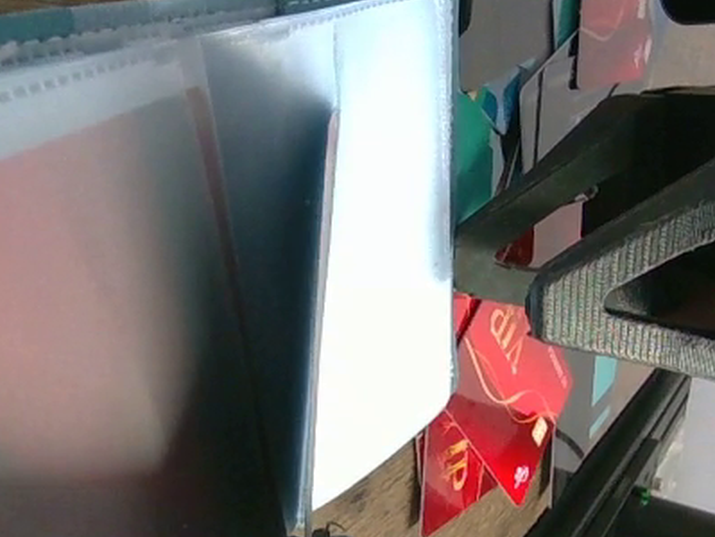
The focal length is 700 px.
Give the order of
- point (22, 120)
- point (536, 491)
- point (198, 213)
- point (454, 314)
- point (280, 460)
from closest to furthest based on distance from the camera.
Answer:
point (22, 120) < point (198, 213) < point (280, 460) < point (454, 314) < point (536, 491)

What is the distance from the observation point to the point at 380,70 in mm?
130

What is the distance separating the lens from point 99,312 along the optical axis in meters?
0.080

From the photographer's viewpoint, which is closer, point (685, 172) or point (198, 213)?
point (198, 213)

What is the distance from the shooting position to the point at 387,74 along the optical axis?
0.132 meters

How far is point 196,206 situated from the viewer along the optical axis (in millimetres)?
93

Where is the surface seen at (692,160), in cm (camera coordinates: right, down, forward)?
(9.0, -2.9, 19.8)

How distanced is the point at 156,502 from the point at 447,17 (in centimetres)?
11.1

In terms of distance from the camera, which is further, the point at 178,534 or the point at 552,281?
the point at 552,281

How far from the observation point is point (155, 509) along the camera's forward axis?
0.093 metres

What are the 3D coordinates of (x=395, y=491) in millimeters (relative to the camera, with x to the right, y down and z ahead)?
(10, 60, 187)

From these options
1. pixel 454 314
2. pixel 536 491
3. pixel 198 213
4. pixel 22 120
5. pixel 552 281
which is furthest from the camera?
pixel 536 491

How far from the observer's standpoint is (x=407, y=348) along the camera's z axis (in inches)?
6.12

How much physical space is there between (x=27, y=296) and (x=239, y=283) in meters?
0.037

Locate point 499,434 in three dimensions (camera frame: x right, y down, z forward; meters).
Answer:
(0.046, 0.054, 0.229)

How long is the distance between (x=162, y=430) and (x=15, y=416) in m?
0.024

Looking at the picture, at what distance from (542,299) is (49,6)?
0.106 meters

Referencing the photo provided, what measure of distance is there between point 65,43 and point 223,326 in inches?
1.68

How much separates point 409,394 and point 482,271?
43 millimetres

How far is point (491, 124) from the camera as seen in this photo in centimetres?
19.9

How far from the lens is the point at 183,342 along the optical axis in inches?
3.70

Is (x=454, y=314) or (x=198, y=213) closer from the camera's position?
(x=198, y=213)

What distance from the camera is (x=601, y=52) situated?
258 mm
